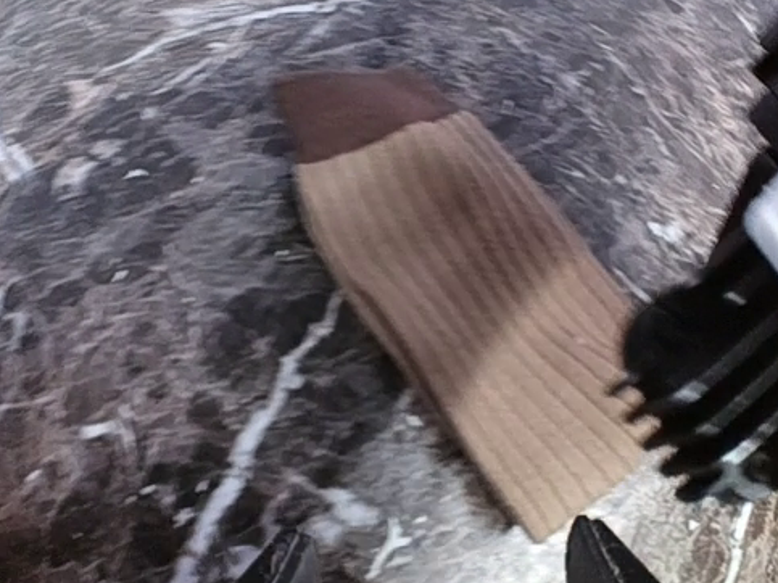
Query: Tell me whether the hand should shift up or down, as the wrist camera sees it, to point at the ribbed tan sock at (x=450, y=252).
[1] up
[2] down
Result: 1
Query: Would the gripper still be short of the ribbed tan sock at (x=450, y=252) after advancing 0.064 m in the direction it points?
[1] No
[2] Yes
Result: 2
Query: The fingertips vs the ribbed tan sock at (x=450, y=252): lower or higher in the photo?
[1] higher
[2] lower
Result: 2
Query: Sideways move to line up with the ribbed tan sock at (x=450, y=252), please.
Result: 0.004 m right.
